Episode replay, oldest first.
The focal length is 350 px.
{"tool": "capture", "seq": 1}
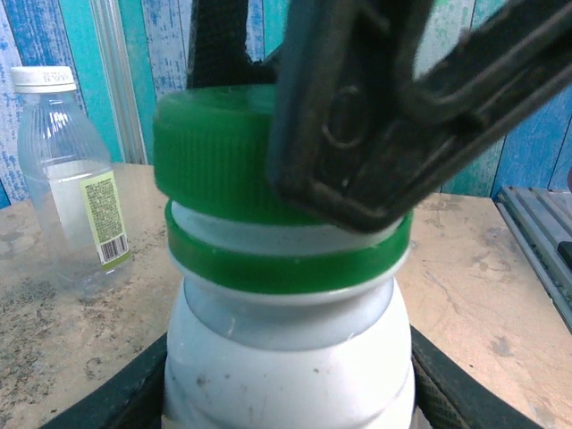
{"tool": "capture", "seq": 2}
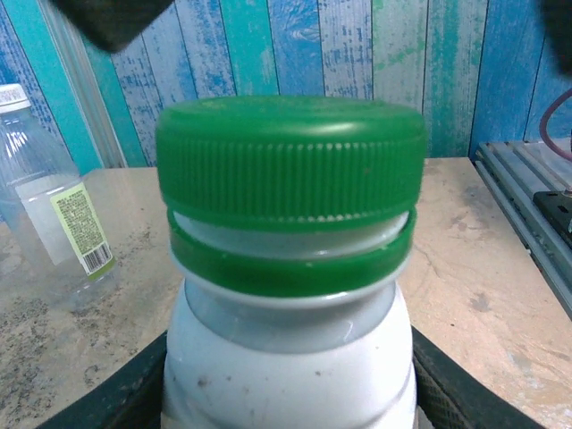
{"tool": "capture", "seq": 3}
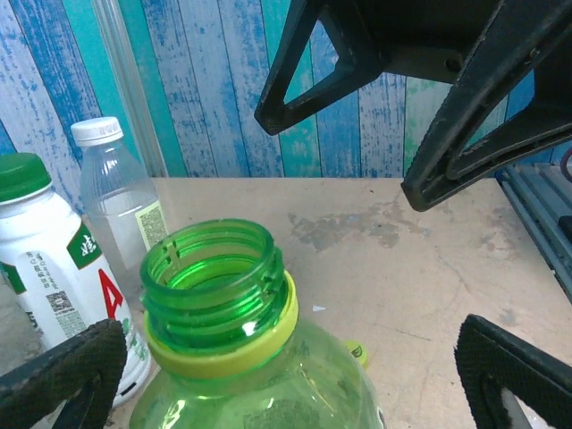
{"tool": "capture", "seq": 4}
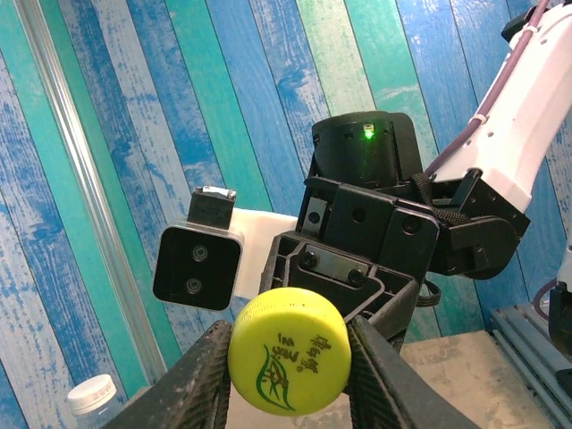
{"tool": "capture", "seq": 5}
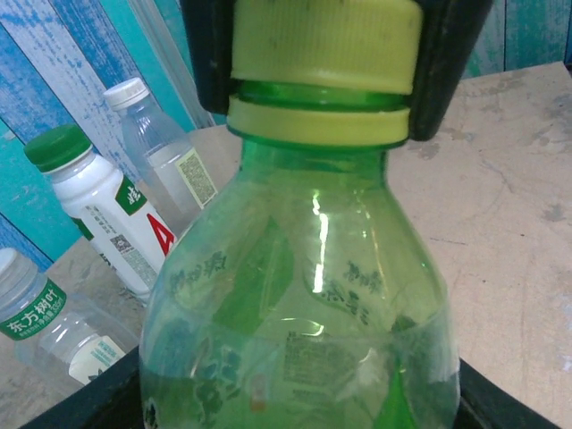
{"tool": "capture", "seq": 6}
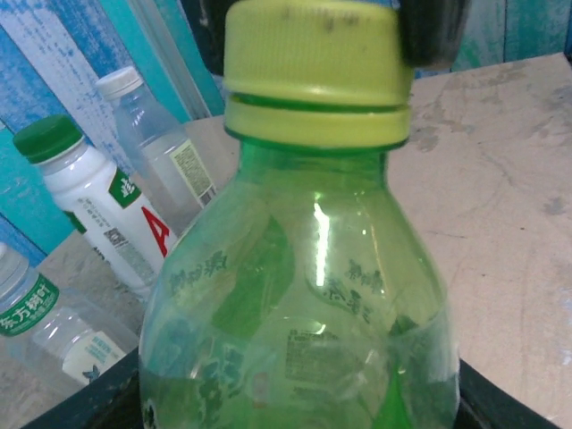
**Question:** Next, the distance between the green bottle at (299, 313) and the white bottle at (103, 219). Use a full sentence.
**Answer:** The vector from the green bottle at (299, 313) to the white bottle at (103, 219) has a length of 25.7 centimetres.

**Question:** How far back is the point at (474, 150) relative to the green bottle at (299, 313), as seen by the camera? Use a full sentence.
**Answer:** Relative to the green bottle at (299, 313), the point at (474, 150) is further back by 33.8 centimetres.

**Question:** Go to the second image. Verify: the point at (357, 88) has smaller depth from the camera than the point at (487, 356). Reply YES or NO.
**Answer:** NO

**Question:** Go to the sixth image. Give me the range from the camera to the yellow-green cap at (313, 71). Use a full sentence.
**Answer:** The camera is separated from the yellow-green cap at (313, 71) by 4.6 centimetres.

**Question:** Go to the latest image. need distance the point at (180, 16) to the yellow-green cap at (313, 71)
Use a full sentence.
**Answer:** Between the point at (180, 16) and the yellow-green cap at (313, 71), the distance is 80.6 centimetres.

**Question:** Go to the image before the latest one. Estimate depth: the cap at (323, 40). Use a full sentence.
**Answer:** The range from the camera to the cap at (323, 40) is 4.6 centimetres.

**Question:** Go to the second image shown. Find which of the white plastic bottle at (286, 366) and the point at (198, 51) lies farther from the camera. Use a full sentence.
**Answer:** Comparing the white plastic bottle at (286, 366) with the point at (198, 51), the object at greater depth is the point at (198, 51).

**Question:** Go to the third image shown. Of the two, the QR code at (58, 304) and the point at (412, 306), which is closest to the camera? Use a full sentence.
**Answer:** Comparing the QR code at (58, 304) and the point at (412, 306), the smaller distance from the camera belongs to the QR code at (58, 304).

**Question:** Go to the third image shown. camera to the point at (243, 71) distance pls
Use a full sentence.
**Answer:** Seen from the camera, the point at (243, 71) lies at a depth of 67.0 centimetres.

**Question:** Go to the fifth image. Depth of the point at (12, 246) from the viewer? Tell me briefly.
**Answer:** The point at (12, 246) sits 51.2 centimetres from the camera.

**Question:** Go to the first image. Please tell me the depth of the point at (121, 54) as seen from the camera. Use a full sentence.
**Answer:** The range from the camera to the point at (121, 54) is 68.1 centimetres.

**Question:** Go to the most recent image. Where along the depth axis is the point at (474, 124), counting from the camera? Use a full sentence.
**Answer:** The point at (474, 124) lies at roughly 42.5 centimetres from the camera.

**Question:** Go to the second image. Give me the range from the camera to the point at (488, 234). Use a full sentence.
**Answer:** The camera sees the point at (488, 234) at a depth of 36.1 centimetres.

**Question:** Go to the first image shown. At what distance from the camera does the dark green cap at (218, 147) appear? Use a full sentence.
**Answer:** The distance from the camera to the dark green cap at (218, 147) is 4.3 centimetres.

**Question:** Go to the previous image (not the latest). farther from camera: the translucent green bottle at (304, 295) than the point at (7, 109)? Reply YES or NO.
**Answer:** NO

